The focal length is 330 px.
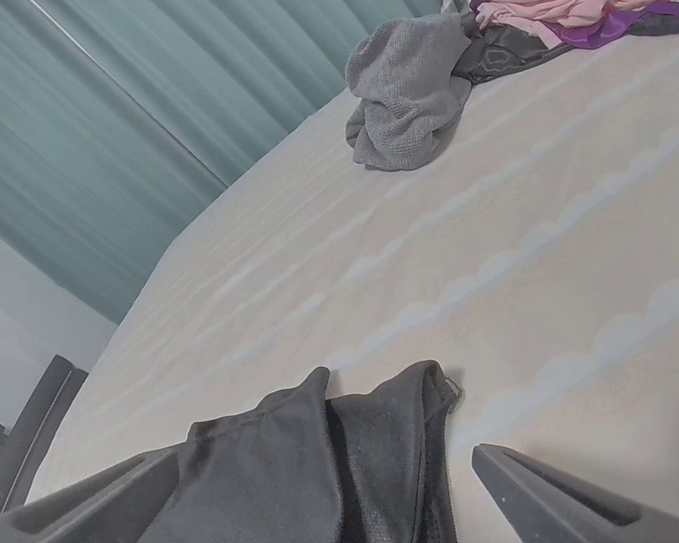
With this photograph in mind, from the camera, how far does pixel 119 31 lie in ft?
3.657

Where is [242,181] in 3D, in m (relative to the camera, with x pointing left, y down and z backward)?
(0.370, -0.348, -1.204)

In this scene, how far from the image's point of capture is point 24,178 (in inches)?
58.12

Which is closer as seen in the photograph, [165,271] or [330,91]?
[165,271]

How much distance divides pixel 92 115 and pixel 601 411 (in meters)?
2.044

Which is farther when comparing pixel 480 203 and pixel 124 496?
pixel 480 203

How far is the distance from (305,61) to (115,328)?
2329 millimetres

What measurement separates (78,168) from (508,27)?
2085 mm

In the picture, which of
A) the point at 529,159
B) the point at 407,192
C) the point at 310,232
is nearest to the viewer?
the point at 529,159

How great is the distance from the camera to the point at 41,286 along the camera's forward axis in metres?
1.848

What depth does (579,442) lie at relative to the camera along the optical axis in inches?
3.78

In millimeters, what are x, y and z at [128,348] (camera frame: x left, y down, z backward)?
(502, 179, -670)

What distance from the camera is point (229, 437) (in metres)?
0.203

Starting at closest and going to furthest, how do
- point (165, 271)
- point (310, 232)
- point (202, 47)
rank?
point (310, 232) < point (165, 271) < point (202, 47)

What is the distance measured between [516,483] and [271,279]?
0.323 m

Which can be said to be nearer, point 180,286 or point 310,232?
point 310,232

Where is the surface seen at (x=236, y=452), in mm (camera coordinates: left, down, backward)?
(67, 118, -188)

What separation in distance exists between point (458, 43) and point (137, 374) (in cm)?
68.9

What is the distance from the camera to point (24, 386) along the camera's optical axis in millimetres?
1544

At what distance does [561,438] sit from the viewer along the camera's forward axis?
0.333 ft

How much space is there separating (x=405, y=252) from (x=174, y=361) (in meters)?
0.343

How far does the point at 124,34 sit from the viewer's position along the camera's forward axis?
1.128 m

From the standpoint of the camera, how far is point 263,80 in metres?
1.339
